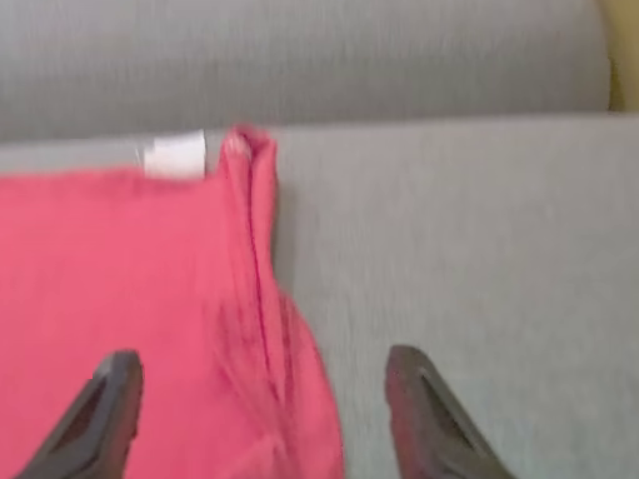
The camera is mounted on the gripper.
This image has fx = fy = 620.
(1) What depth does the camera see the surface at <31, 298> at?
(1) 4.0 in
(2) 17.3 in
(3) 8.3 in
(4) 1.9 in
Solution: 3
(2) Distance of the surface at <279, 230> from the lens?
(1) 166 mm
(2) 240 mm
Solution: 2
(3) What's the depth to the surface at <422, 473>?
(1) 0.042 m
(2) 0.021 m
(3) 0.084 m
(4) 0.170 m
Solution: 3
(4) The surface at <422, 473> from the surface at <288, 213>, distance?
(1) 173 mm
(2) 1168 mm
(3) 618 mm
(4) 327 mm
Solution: 1
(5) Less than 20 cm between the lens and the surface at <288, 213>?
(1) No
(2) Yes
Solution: 1
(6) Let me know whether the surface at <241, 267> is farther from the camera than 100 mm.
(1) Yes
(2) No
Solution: 1
